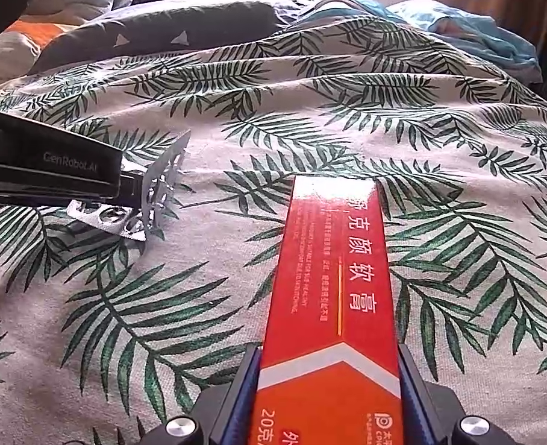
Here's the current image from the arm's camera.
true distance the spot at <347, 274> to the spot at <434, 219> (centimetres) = 10.4
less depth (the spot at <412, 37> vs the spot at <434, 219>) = spot at <434, 219>
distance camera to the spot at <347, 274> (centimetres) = 12.3
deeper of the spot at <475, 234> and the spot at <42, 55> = spot at <42, 55>
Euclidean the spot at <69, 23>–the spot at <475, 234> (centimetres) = 119.7
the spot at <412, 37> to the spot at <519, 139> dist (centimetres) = 25.6
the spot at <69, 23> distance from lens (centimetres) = 88.8
